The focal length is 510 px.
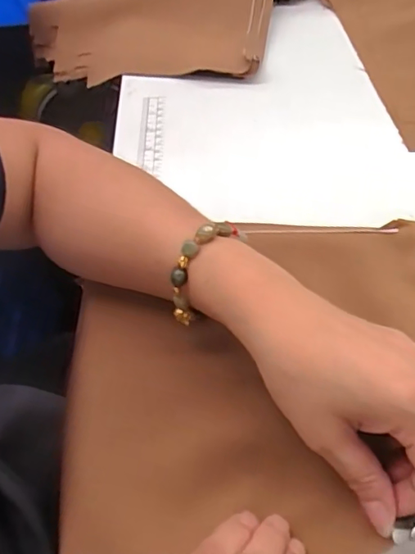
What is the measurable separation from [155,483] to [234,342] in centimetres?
9.8

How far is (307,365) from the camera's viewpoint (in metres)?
0.256

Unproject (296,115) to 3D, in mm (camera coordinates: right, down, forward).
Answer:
(86, -154, 479)

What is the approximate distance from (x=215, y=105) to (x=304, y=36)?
0.429ft

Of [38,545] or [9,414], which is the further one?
[9,414]

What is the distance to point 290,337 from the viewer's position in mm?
262

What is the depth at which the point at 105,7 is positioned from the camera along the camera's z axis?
580 millimetres

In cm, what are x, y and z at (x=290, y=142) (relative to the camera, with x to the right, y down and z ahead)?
(8.0, -12.8, 47.8)

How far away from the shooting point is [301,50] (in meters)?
0.512

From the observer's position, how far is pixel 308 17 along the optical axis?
0.550 m

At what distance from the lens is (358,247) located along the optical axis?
0.359m

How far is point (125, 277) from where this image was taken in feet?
1.113

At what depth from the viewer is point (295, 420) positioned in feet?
0.871

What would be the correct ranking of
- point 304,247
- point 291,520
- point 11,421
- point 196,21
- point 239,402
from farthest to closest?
point 196,21, point 11,421, point 304,247, point 239,402, point 291,520

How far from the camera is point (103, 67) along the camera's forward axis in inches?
21.83

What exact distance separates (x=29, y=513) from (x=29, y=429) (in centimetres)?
7.2

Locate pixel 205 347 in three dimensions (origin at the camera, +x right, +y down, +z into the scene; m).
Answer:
(0.000, 0.046, 0.335)

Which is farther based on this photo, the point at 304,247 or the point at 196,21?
the point at 196,21

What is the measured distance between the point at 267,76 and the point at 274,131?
5.9 centimetres

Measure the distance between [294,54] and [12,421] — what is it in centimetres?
44.4

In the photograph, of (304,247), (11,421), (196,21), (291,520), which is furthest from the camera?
(196,21)

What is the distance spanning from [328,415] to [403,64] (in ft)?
1.280
